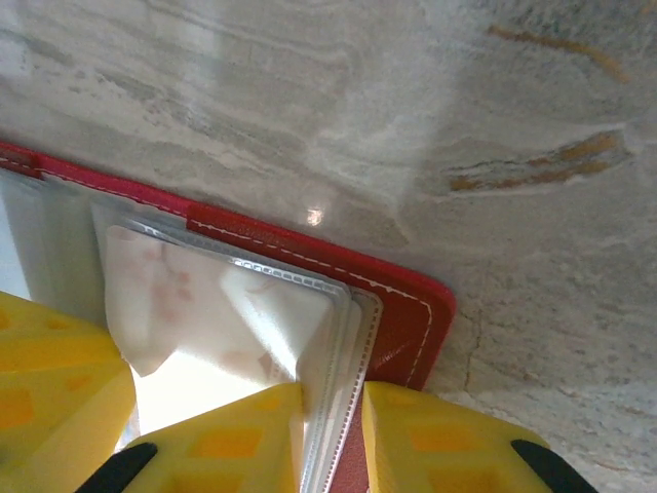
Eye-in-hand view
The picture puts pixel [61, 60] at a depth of 8.1 centimeters.
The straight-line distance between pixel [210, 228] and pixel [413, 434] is 5.6 centimeters.
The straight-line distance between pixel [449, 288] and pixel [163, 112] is 6.5 centimeters.
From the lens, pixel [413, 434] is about 6.8 centimeters away.
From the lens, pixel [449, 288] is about 7.5 centimeters away.
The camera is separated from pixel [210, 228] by 8.6 centimeters.
